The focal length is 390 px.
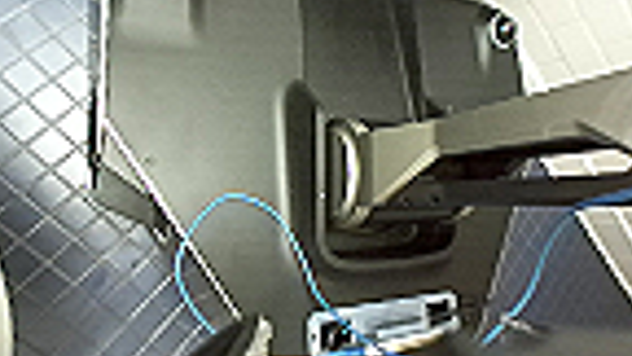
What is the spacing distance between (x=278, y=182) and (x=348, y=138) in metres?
0.099

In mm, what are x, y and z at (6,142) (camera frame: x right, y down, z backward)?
(-484, -55, -610)

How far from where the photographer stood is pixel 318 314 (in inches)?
17.66

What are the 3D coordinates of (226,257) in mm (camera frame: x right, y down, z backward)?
(-94, 83, -410)

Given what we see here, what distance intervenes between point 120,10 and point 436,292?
0.506 meters

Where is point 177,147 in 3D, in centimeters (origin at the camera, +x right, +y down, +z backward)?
(-14.6, -3.2, -41.5)

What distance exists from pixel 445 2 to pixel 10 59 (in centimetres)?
69.6

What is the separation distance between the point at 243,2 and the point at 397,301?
0.416 meters

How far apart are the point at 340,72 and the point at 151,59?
0.837 ft

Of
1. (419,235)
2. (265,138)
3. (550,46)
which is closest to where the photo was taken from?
(265,138)

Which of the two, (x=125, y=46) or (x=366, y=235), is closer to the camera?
(x=125, y=46)

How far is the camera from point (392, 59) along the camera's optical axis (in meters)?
0.610

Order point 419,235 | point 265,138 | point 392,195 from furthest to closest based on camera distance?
point 419,235 → point 265,138 → point 392,195

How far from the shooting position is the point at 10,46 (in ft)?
2.033

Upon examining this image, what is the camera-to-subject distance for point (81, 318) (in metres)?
0.635

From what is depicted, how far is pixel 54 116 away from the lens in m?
0.640

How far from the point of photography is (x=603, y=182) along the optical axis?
0.232m

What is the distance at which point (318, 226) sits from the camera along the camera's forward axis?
0.429m

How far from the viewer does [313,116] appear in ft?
1.466

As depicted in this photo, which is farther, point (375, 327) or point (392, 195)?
point (375, 327)

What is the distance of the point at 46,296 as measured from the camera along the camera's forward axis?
618 mm

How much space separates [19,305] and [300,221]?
494mm

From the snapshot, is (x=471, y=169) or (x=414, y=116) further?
(x=414, y=116)
